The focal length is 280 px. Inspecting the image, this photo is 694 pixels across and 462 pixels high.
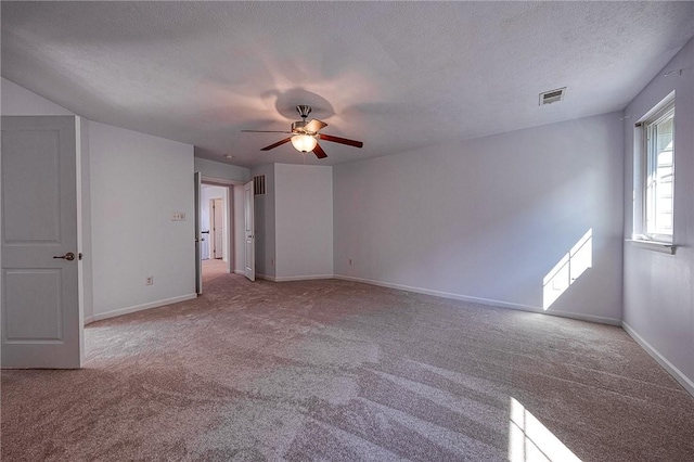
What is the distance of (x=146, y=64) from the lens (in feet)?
7.33

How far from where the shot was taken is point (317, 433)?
1623 millimetres

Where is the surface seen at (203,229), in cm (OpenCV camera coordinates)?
(-497, -6, 983)

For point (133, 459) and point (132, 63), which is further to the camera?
point (132, 63)

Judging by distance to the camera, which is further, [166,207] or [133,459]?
[166,207]

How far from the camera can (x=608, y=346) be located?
9.12 ft

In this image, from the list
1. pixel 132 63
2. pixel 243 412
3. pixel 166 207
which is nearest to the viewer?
pixel 243 412

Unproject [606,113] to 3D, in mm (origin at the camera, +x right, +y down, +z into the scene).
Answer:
(3052, -1382, 3338)

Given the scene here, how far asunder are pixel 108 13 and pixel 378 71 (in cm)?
180

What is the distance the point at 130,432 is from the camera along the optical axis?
5.34 ft

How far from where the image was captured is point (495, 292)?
416cm

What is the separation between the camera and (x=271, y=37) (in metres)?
1.91

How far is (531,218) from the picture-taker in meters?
3.85

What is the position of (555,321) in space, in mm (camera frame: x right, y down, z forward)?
(2552, 1107, 3473)

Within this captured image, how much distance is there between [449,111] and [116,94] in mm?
3436

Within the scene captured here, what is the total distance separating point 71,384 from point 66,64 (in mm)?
2467

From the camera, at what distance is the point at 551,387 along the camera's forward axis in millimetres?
2088

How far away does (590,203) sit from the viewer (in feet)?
11.4

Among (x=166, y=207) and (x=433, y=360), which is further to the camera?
(x=166, y=207)

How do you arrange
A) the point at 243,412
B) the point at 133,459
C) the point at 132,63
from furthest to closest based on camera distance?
the point at 132,63, the point at 243,412, the point at 133,459

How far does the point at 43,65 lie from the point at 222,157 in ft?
10.3

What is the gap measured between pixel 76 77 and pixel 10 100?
0.71 m

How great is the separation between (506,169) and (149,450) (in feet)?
15.2
